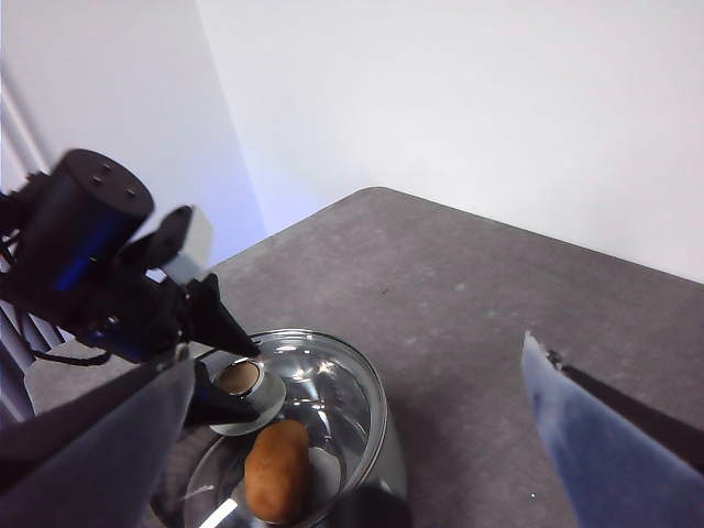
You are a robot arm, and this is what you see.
Straight-line range from the fingertips to the orange-brown potato: 73 mm.
